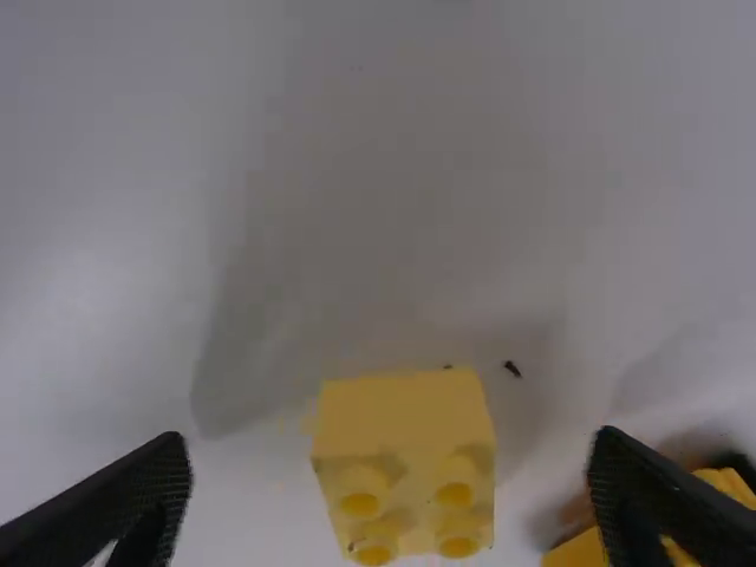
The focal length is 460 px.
(1) I need the distance between the fingertips and the yellow block located at (404, 431). Measure in centimetres.
Solution: The gap is 2.1 centimeters.
